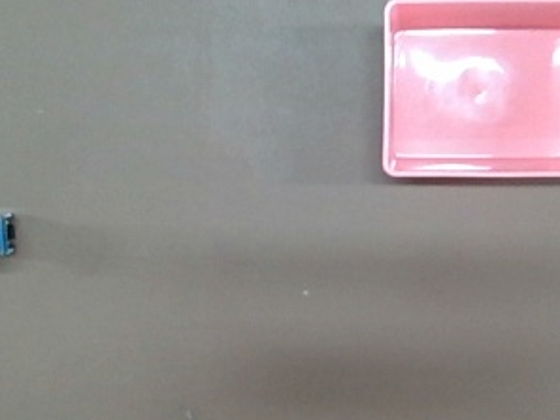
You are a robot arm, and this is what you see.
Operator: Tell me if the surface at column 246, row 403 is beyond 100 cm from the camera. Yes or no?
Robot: no
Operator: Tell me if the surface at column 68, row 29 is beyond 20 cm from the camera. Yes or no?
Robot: yes
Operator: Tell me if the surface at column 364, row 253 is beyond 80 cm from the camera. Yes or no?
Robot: no
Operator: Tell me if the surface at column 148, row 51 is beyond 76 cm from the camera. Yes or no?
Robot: no
